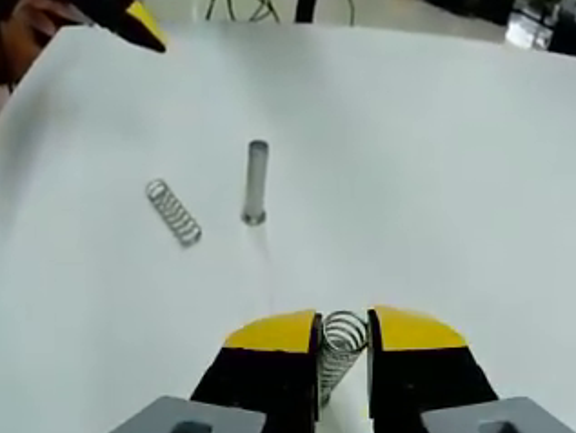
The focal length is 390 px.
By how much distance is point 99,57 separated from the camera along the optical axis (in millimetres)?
399

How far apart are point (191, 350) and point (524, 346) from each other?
189mm

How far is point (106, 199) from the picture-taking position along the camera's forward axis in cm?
24.6

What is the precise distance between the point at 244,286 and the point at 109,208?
0.107m

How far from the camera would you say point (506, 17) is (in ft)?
13.594

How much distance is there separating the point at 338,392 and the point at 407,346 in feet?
0.339

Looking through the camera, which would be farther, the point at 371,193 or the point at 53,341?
the point at 371,193

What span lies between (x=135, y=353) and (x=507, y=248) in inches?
10.01

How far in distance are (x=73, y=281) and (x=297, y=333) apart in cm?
16.1

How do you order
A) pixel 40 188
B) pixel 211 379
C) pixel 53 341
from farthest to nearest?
pixel 40 188
pixel 53 341
pixel 211 379

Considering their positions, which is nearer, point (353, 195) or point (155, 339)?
point (155, 339)

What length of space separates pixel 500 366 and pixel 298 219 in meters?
0.159

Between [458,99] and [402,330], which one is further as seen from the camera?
[458,99]

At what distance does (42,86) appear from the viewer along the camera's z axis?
1.106 ft

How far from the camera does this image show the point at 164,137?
11.95 inches

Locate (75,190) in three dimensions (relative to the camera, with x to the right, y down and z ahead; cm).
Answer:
(-15.3, -1.2, 24.7)

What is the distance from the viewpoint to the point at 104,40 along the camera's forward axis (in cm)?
43.3

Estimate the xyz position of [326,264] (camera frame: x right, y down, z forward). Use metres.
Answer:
(0.023, 0.030, 0.234)

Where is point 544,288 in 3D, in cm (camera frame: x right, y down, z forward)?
(17.7, 5.9, 22.7)

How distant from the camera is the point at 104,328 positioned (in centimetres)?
18.3

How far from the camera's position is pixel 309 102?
37.4 cm

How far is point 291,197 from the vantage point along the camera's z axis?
27.3cm

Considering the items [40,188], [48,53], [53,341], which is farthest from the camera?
[48,53]
